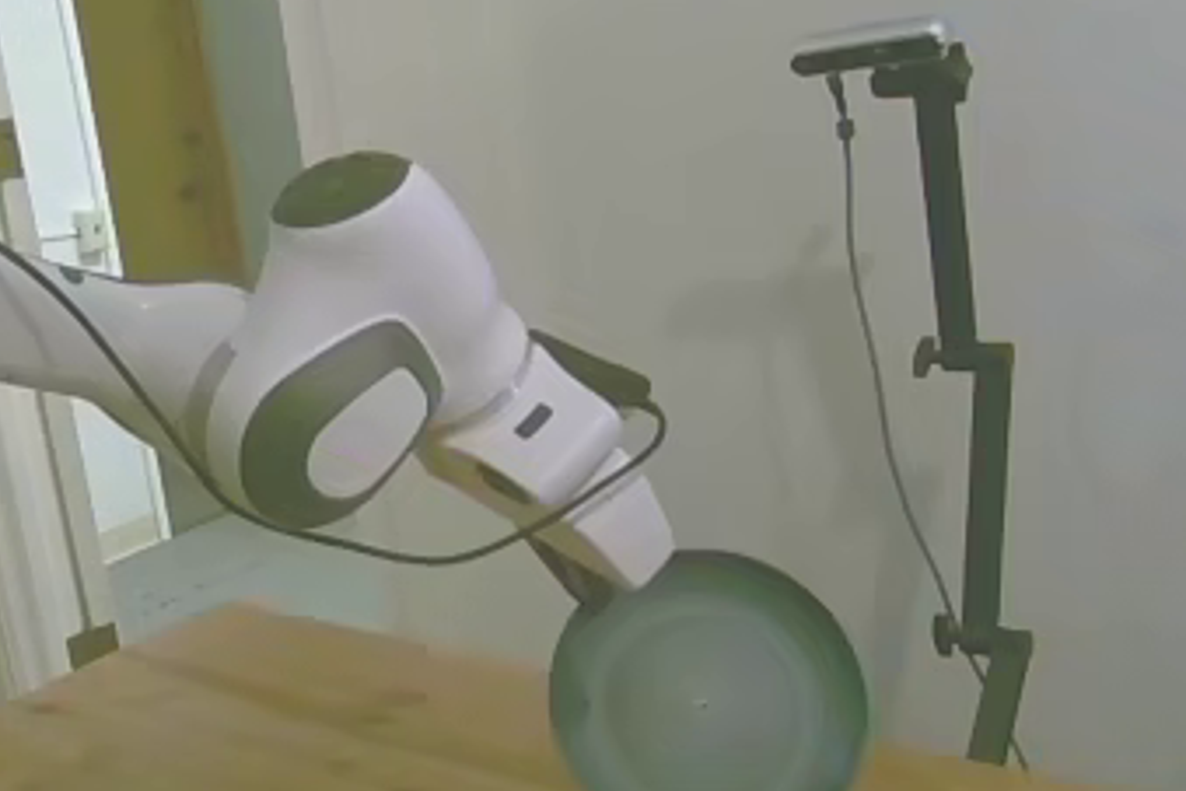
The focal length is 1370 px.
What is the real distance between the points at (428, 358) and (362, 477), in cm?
6.5
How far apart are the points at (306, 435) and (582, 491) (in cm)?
15.7
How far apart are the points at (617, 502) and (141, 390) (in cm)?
24.5
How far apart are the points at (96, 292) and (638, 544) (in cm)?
30.0
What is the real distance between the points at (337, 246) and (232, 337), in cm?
6.9
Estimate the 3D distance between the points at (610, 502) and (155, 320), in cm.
24.6
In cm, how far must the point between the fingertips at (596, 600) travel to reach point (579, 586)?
4.2
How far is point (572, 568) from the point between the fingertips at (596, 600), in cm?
6.1
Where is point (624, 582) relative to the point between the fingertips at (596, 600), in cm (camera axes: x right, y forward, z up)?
-0.4, -14.9, 2.6
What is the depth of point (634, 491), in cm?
69.8
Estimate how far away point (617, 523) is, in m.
0.70
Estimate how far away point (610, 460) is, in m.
0.70
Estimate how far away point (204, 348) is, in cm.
65.5
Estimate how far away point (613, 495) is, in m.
0.69
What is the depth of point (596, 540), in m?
0.69
